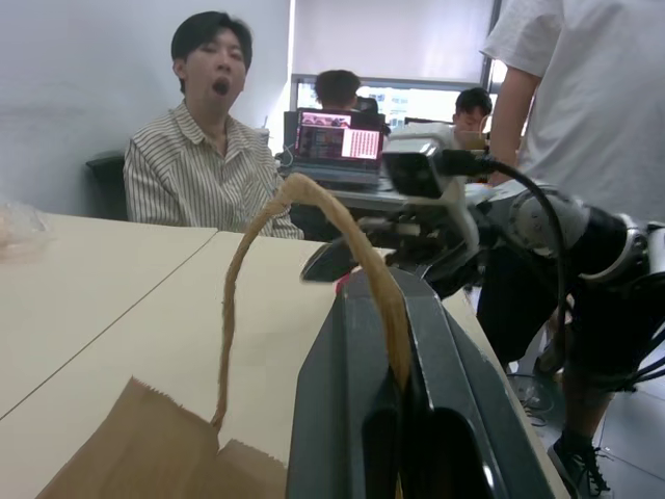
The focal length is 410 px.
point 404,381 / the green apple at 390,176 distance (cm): Not in view.
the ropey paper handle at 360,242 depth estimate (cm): 7.2
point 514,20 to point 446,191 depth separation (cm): 56.9
